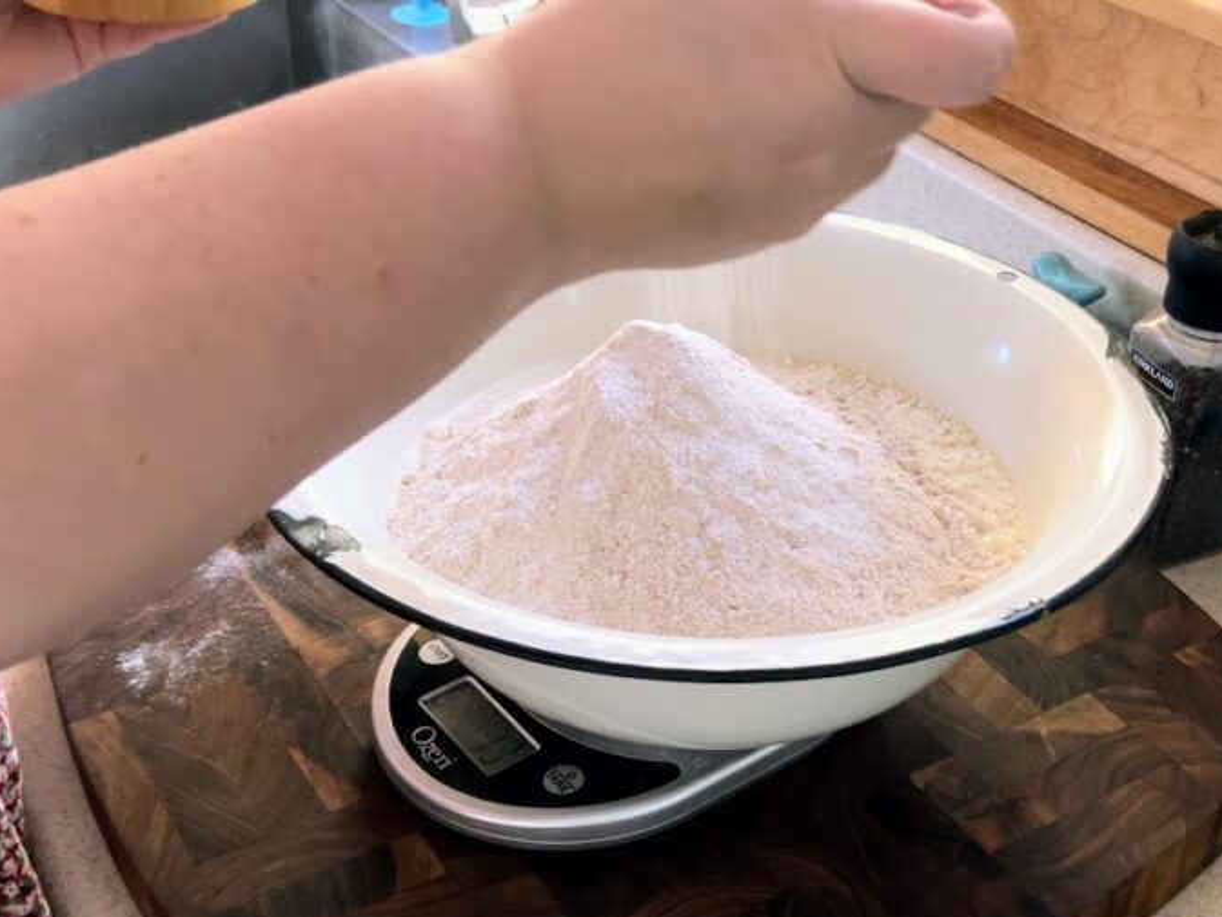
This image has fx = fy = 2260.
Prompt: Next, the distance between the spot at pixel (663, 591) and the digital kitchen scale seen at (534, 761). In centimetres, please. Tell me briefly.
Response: Just about 10.7 cm.

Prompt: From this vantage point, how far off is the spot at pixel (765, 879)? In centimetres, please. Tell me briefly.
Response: 93.1 cm from the camera.

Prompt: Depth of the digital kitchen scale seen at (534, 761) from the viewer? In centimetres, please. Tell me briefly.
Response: Looks like 95.9 cm.

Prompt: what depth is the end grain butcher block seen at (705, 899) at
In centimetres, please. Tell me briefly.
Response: 92.2 cm from the camera.

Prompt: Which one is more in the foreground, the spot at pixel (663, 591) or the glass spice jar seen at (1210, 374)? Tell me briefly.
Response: That would be the spot at pixel (663, 591).

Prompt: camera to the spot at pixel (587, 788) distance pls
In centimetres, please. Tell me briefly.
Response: About 94.5 cm from the camera.

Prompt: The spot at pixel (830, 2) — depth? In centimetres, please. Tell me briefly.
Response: Maybe 63.8 cm.

